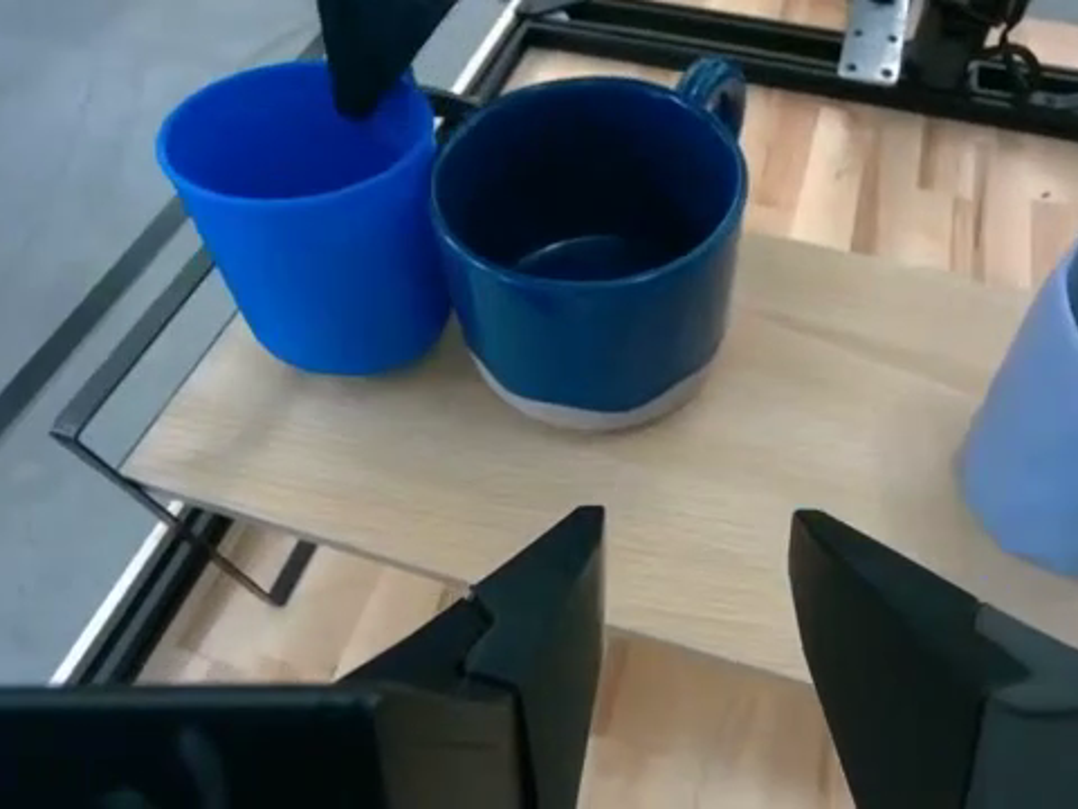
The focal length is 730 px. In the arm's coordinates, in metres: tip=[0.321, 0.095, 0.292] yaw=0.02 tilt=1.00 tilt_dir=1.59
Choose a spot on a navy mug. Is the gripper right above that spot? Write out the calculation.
Navy mug: at (582, 237)
Spot straight below the gripper: (671, 751)
Gap right in the image ≈ -0.034 m
Gap up in the image ≈ 0.208 m
Image right, in the arm's axes = (cos(yaw), sin(yaw)) = (cos(0.02), sin(0.02)) = (1.000, 0.020)
Image up, in the arm's axes = (-sin(yaw), cos(yaw)) = (-0.020, 1.000)
Move = gap right × image right + gap up × image up = -0.034 × (1.000, 0.020) + 0.208 × (-0.020, 1.000) = (-0.038, 0.207) m
New position = tip + move = (0.321, 0.095) + (-0.038, 0.207) = (0.283, 0.302) m
Distance to move = √((-0.038)² + 0.207²) = 0.210 m
Lined up (within 0.02 m)? 0.210 ≥ 0.02, so no
